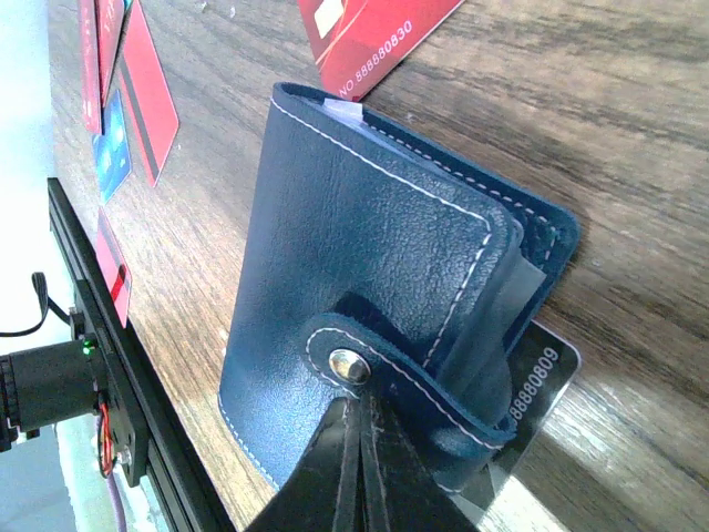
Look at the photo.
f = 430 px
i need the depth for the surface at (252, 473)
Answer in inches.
roughly 7.4 inches
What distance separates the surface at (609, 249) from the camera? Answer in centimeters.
roughly 7.2 centimeters
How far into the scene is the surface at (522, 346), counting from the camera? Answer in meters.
roughly 0.085 meters
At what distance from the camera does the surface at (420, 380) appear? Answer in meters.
roughly 0.083 meters
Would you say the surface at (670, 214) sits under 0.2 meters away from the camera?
yep
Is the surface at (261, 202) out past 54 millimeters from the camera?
yep
